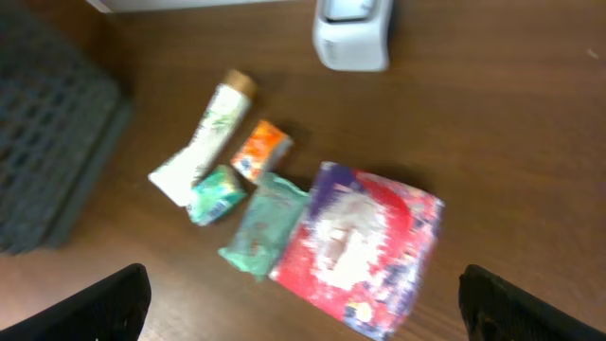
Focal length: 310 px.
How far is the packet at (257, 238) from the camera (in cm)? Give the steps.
True span ≈ 11.3 cm
Edges: (239, 269), (290, 183)
Span in the image = sqrt((290 - 239)^2 + (269 - 183)^2) = 100 px
Depth = focal length * true span / span in the image = 310 * 11.3 / 100 = 35.0 cm
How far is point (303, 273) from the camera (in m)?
0.284
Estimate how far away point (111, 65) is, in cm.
74.1
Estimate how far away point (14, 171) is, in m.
0.465
